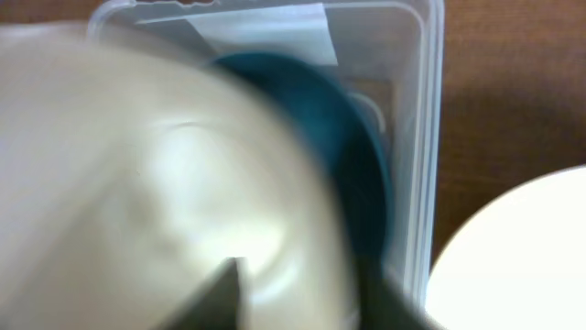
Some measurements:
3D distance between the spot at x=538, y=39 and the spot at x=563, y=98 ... 4.1 cm
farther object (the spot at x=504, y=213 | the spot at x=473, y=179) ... The spot at x=473, y=179
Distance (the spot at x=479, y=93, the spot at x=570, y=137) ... 5.8 cm
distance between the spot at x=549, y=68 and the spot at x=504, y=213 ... 11.7 cm
